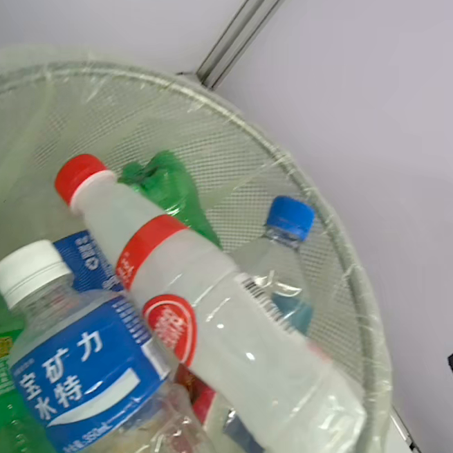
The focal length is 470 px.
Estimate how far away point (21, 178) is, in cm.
25.9
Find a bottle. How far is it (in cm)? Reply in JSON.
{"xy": [222, 327], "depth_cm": 20.9}
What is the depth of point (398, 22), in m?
0.598
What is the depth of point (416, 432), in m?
0.788
